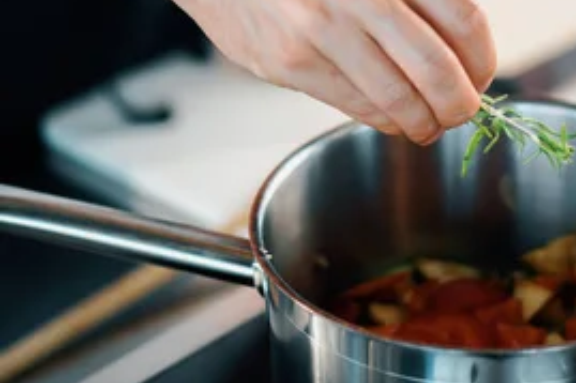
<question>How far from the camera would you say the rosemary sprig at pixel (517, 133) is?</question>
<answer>98.4 centimetres</answer>
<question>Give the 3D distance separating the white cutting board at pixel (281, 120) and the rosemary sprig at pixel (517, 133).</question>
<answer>34.6 centimetres</answer>
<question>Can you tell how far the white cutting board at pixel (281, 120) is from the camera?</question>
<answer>131.2 centimetres</answer>
